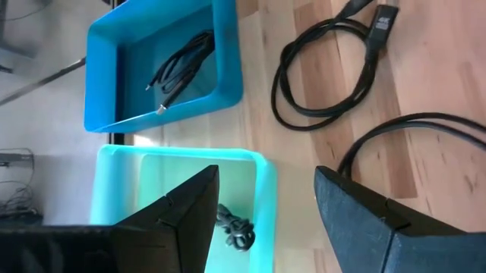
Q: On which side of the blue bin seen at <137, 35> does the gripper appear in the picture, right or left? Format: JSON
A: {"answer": "right"}
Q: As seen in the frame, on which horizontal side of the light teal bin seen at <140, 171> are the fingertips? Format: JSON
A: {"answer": "right"}
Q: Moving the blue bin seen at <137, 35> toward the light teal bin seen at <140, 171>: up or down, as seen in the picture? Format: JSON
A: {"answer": "down"}
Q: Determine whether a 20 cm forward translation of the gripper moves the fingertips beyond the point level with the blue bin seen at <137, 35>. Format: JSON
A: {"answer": false}
